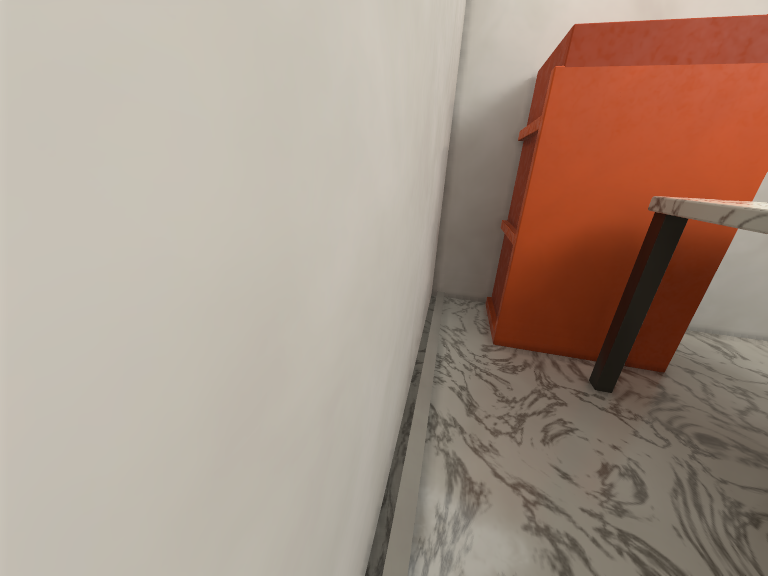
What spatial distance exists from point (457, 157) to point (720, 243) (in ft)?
3.998

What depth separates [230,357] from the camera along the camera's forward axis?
125mm

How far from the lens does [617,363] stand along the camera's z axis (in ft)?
3.793

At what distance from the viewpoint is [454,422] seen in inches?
40.54

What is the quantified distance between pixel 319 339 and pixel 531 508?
902 millimetres

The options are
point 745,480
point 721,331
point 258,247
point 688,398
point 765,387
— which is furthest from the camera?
point 721,331

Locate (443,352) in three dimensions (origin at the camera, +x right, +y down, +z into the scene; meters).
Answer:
(0.294, 0.318, 1.426)

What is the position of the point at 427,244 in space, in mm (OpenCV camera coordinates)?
(167, -167, 1111)

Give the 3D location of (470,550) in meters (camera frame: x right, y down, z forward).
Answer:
(0.204, 0.620, 0.682)

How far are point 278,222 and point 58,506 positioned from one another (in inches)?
4.64

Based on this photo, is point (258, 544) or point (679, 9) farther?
point (679, 9)

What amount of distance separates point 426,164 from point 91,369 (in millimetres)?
760

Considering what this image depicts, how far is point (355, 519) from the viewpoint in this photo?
44.4 cm

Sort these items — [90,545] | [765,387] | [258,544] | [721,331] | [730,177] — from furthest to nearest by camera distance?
[721,331]
[765,387]
[730,177]
[258,544]
[90,545]

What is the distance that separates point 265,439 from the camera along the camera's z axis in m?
0.161

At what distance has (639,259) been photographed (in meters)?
1.047

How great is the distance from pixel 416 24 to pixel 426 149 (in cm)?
29.9

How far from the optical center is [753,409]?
115.9cm

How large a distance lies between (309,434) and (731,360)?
7.345 feet

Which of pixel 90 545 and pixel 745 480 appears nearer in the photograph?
pixel 90 545

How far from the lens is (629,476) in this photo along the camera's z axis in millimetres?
872

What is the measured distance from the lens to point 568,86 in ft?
3.496

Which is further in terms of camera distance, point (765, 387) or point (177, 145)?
point (765, 387)
